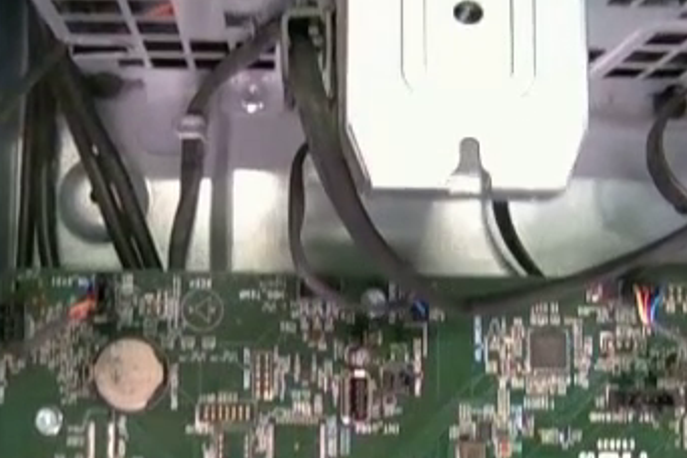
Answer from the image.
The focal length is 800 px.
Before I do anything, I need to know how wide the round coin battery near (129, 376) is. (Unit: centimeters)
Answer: around 2 cm
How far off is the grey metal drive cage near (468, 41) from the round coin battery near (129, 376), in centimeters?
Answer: around 13 cm
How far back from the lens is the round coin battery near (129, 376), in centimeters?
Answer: around 23 cm
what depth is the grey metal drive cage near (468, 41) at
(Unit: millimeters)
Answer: around 158 mm
